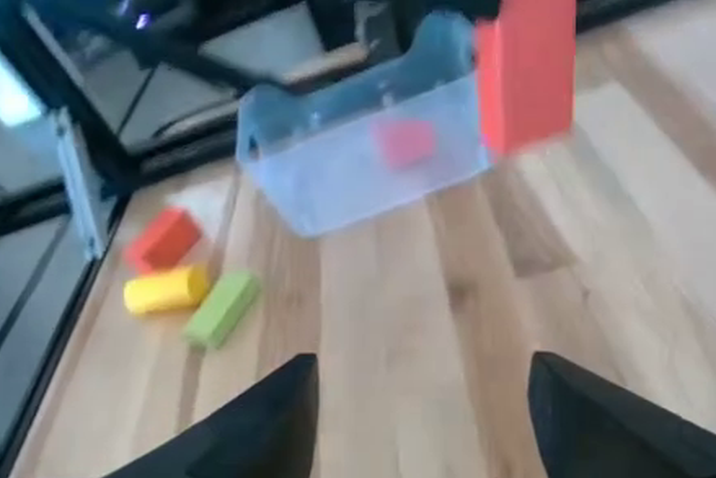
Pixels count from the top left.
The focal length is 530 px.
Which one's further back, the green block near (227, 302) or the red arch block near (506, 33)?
The green block.
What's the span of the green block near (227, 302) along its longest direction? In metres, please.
0.062 m.
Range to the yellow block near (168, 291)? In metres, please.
0.402 m.
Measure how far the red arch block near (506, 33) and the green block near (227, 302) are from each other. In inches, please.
10.8 in.
